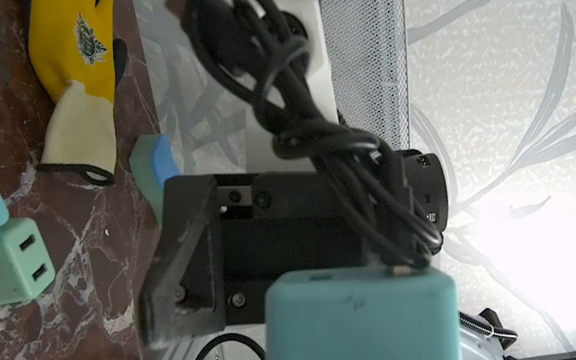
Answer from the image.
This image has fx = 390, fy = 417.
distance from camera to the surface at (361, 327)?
about 72mm
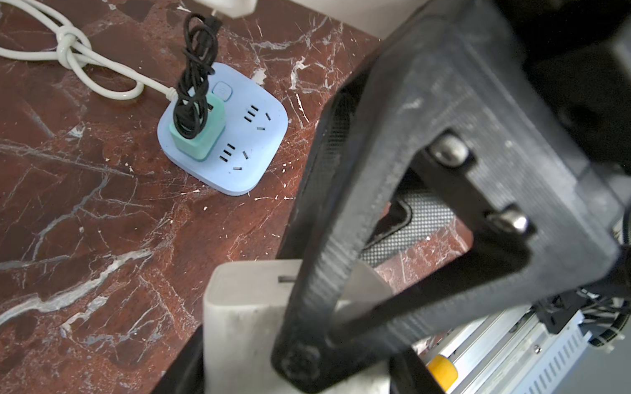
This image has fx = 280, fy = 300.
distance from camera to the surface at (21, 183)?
about 212mm
